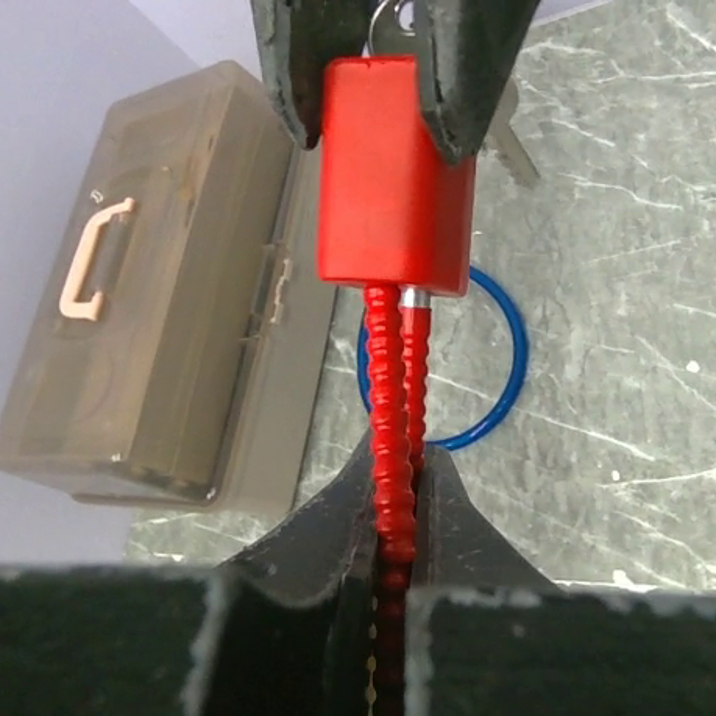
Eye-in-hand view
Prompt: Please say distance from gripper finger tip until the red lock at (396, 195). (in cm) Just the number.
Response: 7.4

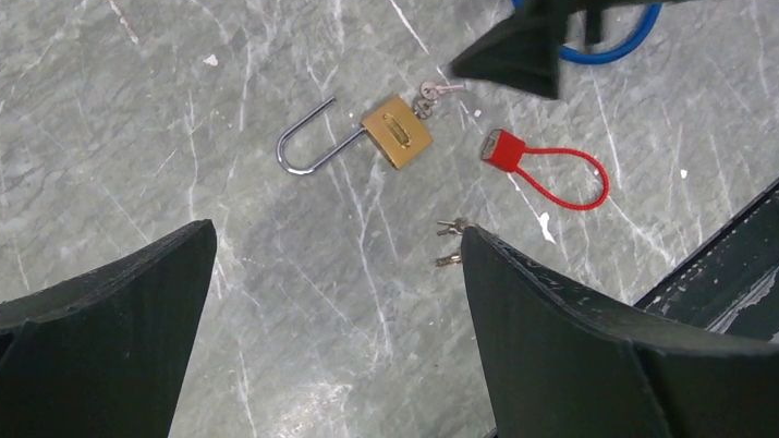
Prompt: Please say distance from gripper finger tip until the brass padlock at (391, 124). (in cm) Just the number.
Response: 29.8

